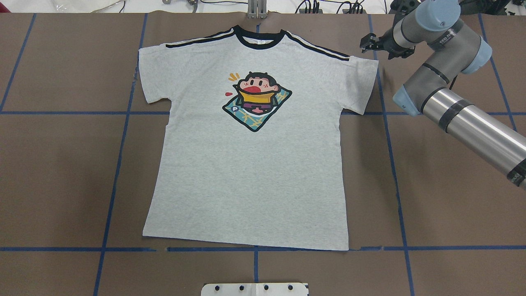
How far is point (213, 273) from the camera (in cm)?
73.7
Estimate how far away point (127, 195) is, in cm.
80.1
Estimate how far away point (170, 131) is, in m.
0.869
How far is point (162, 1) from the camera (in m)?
1.197
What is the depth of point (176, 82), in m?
0.931
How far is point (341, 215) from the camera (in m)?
0.789
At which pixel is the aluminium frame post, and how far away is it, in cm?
(257, 8), 99.0 cm
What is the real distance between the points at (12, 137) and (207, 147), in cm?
58.3
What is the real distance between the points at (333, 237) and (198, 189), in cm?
39.0
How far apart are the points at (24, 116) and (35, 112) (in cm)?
3.6
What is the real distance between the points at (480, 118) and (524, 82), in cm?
57.6
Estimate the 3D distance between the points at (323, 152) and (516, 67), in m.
0.749
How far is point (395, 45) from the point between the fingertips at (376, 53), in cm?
16.0
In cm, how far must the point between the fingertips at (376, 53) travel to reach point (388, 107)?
17.8
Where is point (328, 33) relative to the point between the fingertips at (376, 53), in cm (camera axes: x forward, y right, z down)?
9.4, -13.2, -10.2
